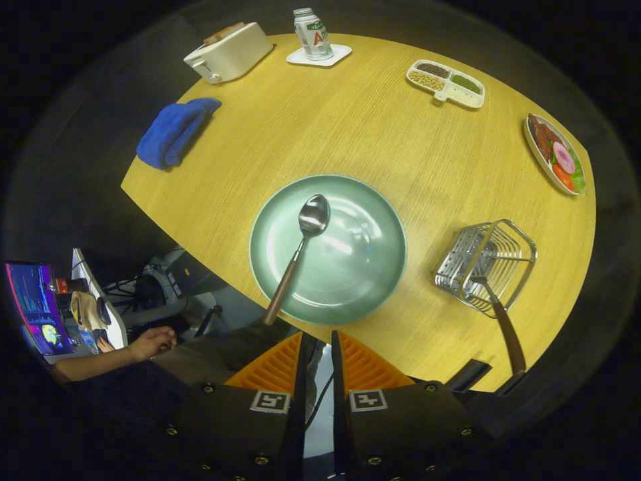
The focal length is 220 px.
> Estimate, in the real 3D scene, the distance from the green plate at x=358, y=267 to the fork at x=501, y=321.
Around 19.8 cm, point to point.
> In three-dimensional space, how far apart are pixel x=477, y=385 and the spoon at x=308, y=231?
That's roughly 44.4 cm.
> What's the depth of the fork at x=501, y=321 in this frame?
Depth: 14.7 cm.
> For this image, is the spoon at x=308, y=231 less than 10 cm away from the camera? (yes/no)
no
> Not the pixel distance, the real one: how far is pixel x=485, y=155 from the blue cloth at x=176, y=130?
Roughly 54.4 cm.
